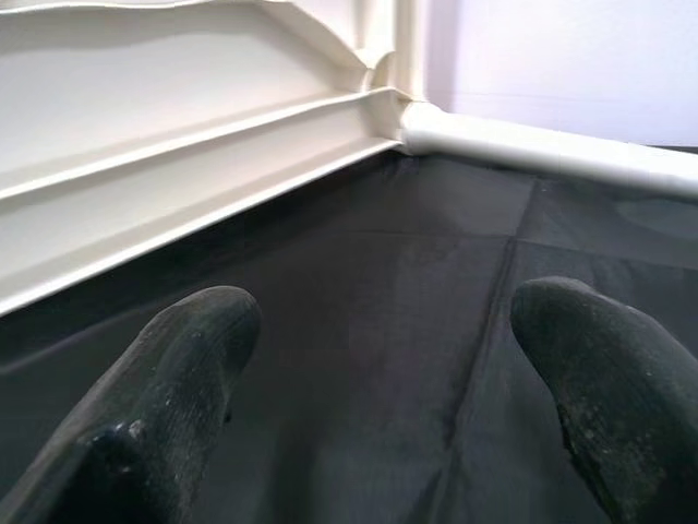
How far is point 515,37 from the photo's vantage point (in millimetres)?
494

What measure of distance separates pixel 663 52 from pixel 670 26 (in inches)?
0.90

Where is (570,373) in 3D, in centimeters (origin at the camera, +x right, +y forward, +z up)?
(3.9, 7.8, -2.1)

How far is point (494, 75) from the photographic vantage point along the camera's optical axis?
0.515 metres

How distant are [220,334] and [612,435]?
0.219ft

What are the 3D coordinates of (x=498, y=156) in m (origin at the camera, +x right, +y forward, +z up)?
(0.141, 0.417, 0.094)

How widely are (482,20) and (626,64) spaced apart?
15.9 centimetres

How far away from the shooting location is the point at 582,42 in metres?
0.470

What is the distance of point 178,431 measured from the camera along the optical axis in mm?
64

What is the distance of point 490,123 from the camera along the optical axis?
16.80 inches

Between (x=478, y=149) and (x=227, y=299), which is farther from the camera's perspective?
(x=478, y=149)

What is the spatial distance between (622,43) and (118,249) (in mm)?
509

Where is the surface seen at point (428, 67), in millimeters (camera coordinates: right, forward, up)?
(95, 531, 227)

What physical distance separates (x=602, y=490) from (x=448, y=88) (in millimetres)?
530

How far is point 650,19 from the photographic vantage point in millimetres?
439

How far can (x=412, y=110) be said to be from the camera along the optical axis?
44.7 centimetres

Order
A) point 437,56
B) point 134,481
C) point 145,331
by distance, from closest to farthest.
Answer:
point 134,481 < point 145,331 < point 437,56

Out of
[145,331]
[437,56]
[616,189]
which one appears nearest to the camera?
[145,331]

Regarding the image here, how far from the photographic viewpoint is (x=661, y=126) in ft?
1.527

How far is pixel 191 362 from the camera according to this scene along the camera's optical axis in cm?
6.9

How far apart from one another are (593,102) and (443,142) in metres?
0.194

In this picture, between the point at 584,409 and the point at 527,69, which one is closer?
the point at 584,409

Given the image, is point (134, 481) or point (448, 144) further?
point (448, 144)
